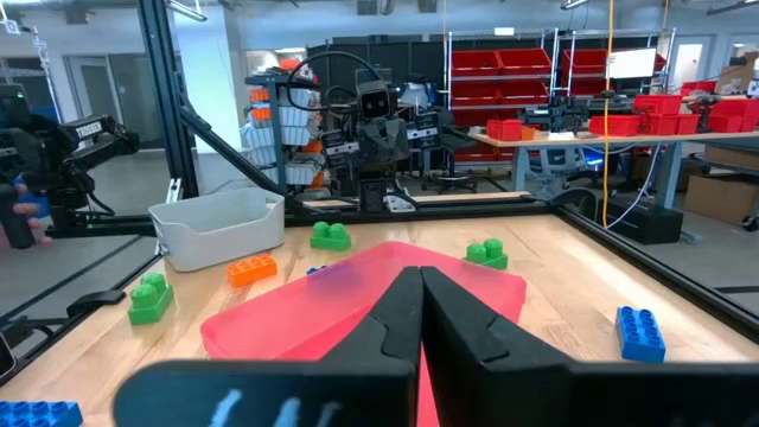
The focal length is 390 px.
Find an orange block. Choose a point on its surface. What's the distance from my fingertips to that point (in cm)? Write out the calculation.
Where the fingertips would meet: pixel (418, 281), depth ≈ 10.9 cm
Orange block: pixel (249, 271), depth ≈ 53.0 cm
Forward = object depth − fingertip depth = 53.0 − 10.9 = 42.1 cm
Right of the fingertips ≈ -19.3 cm
Down from the fingertips ≈ 5.7 cm
Total distance = √(forward² + right² + down²) = √(42.1² + (-19.3)² + 5.7²) = 46.7 cm
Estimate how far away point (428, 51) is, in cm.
426.2
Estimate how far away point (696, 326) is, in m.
0.396
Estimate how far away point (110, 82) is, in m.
4.314
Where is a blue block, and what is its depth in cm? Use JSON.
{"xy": [642, 343], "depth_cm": 34.8}
